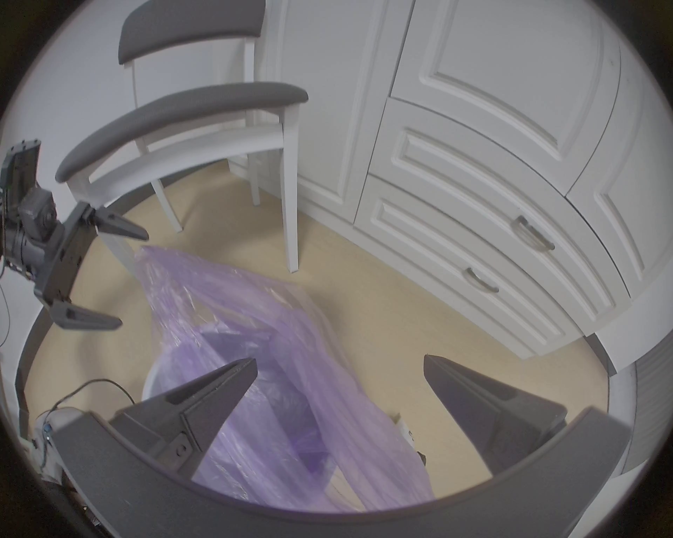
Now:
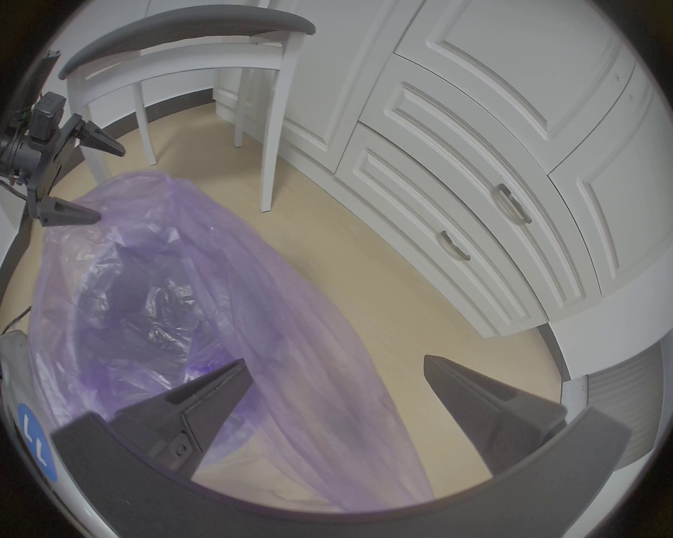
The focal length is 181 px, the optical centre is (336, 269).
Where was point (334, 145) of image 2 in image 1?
[349, 198]
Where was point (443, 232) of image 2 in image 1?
[468, 269]
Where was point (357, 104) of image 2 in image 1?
[364, 156]
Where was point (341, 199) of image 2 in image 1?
[364, 245]
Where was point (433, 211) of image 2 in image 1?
[455, 250]
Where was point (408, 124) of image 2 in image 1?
[418, 170]
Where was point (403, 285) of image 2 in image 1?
[435, 324]
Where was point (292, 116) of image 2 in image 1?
[305, 173]
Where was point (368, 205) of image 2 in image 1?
[391, 250]
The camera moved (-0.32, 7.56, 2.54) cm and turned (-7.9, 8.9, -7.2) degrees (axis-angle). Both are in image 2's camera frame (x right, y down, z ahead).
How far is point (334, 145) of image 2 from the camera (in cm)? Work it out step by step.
In image 1: (349, 198)
Lens distortion: too large to triangulate
Depth by eye ≈ 45.7 cm
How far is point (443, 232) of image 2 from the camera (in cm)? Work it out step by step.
In image 1: (468, 269)
Lens distortion: too large to triangulate
Depth by eye ≈ 42.7 cm
